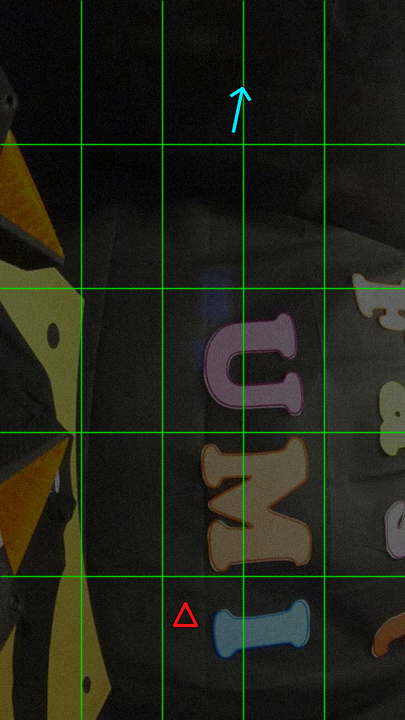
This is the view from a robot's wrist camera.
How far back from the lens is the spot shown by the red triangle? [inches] Approximately 23.6 in.
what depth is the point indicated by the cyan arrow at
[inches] Approximately 18.0 in.
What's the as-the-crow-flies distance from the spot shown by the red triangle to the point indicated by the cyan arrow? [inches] Approximately 46.5 in.
